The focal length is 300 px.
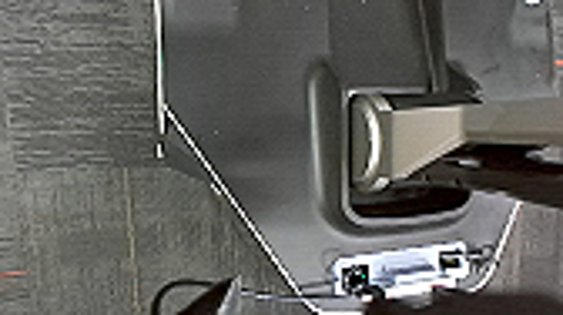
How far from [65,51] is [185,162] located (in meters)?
0.414

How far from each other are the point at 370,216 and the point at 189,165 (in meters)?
0.254

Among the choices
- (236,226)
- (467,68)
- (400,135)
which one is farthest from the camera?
(236,226)

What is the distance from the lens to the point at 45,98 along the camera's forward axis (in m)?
0.588

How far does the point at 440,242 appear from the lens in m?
0.456

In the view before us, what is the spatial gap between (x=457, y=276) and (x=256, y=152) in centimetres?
36.4

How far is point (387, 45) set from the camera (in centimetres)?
47.3

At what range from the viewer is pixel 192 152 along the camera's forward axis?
1.255ft

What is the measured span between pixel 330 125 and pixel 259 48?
0.137 metres

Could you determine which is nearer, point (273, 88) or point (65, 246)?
point (273, 88)

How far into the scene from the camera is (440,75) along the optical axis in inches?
18.52

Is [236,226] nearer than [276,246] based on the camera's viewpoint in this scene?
No

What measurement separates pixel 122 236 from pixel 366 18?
640 mm

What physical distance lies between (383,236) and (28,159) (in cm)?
67.7

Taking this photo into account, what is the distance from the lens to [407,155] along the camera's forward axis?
1.017 ft

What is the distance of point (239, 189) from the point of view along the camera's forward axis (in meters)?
0.389

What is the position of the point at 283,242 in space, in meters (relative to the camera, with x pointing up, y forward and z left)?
(-0.102, 0.398, -0.007)

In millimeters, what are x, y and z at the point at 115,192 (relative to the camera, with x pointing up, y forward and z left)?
(-57, 639, 345)

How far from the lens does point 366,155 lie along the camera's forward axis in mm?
353

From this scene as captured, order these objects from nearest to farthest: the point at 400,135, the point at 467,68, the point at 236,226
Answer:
the point at 400,135 < the point at 467,68 < the point at 236,226

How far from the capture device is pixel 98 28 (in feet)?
1.956

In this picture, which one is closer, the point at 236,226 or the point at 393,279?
the point at 393,279

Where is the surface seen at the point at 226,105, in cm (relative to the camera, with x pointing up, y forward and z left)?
(7.7, 38.3, 6.5)
